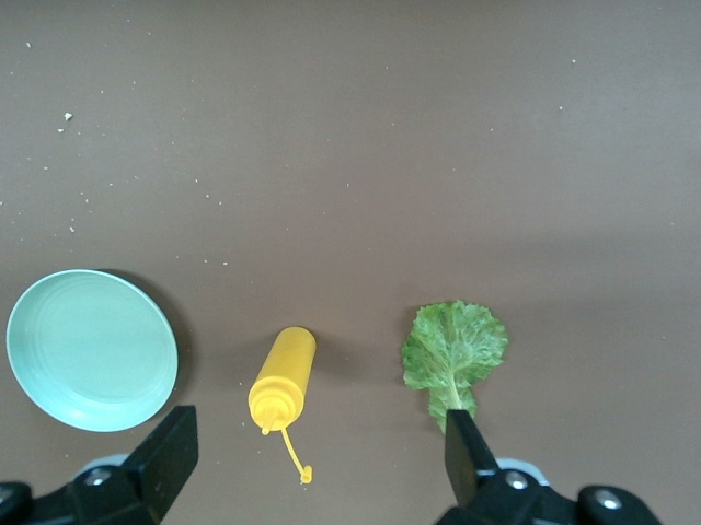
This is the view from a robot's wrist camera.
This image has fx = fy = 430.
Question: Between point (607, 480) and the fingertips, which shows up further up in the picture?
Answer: the fingertips

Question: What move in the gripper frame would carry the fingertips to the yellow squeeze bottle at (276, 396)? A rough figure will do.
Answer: 50 millimeters to the left; 70 millimeters down; 177 millimeters forward

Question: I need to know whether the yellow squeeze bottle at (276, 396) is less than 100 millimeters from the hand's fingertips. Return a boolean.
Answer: false

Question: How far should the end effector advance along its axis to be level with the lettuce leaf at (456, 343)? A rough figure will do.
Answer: 298 millimeters

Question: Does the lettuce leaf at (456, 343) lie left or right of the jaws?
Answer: right

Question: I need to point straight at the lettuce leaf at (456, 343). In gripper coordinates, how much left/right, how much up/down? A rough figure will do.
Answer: 127 millimeters to the right; 63 millimeters down

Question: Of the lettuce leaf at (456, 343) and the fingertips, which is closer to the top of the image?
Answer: the lettuce leaf at (456, 343)

